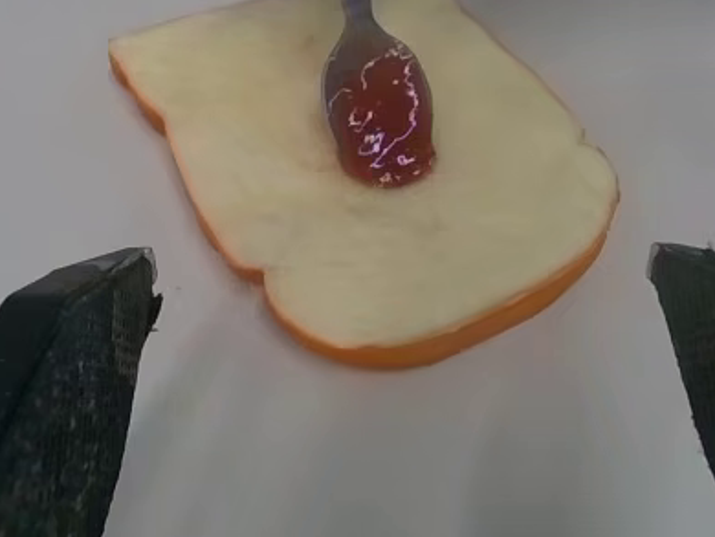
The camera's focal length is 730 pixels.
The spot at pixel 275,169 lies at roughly 20.0 cm from the camera.
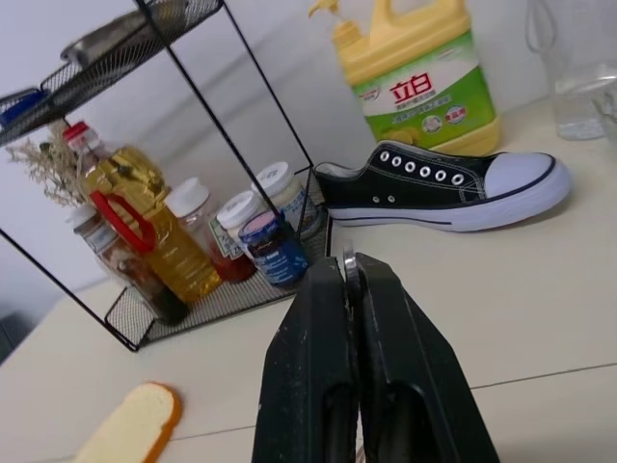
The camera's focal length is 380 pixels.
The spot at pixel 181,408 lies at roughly 38.5 cm from the camera.
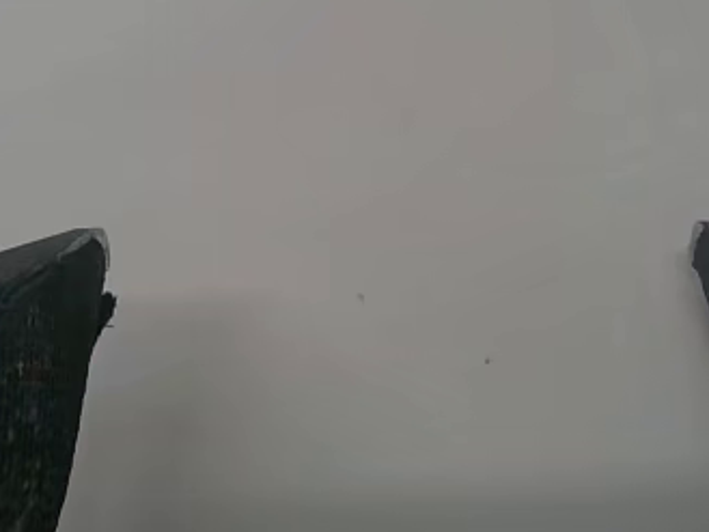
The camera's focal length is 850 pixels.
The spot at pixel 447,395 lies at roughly 10.2 cm from the camera.
